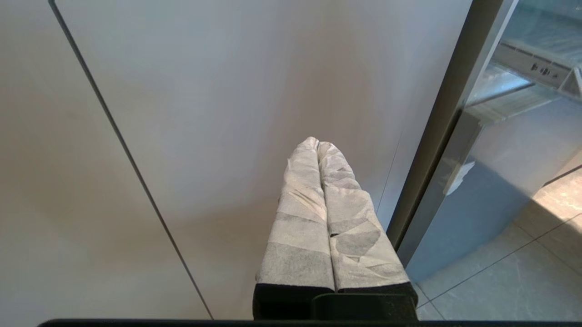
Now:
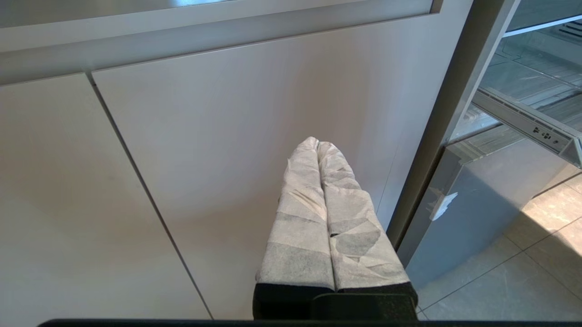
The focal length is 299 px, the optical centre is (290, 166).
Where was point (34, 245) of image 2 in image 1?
out of view
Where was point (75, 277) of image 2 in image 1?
[35, 242]
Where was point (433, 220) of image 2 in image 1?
[446, 194]
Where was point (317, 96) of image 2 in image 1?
[321, 26]
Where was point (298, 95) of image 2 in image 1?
[298, 22]
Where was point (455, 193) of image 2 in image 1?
[472, 163]
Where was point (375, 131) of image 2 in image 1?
[386, 83]
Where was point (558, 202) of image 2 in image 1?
[570, 190]
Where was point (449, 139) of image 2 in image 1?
[466, 101]
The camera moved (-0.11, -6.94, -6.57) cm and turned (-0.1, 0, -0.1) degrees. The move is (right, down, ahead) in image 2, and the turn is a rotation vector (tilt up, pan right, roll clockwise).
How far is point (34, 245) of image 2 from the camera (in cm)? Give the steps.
Match in image 1: out of view, so can't triangulate
Estimated depth ≈ 36.7 cm
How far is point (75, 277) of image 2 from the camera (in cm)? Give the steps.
Match in image 1: (35, 242)
Lens distortion: small
Without the rotation = (35, 242) rotated by (0.1, 0, 0.1) degrees = (35, 241)
Parallax in x = 35 - 75 = -40 px
Pixels from centre = 35 - 290 = -255 px
Depth = (focal length · move right - pixels from centre · move ahead) / parallax = (299 · (-0.11) - (-255) · (-6.57)) / (-40) = (-32.89 - 1675.35) / (-40) = -1708.24 / (-40) = 42.7 cm
